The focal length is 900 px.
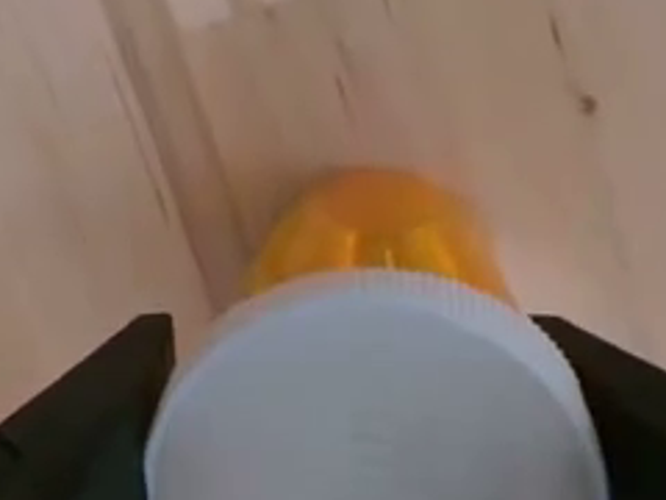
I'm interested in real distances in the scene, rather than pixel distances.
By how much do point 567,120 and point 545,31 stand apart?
0.046 feet

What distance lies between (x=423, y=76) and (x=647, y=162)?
0.120 ft

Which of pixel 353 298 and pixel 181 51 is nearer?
pixel 353 298

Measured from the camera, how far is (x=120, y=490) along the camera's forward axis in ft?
0.253

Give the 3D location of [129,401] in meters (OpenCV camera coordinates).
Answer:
(-0.019, 0.014, 0.082)

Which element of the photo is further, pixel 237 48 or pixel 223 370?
pixel 237 48

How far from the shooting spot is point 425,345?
8.0cm

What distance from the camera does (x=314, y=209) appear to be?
0.461 feet

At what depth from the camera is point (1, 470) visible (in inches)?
2.68

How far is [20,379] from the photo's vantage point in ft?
0.536

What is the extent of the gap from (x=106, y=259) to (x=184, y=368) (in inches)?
3.01

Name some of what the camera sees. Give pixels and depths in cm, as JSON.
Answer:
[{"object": "orange pill bottle", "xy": [376, 468], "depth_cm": 8.4}]

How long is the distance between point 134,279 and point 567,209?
0.073 m

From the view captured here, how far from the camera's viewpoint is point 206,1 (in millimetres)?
140

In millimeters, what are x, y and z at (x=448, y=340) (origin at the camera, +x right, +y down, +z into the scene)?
(10, 8, 80)

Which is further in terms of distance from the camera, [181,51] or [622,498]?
[181,51]

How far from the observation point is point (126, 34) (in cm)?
14.3

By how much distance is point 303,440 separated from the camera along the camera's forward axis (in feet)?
0.272
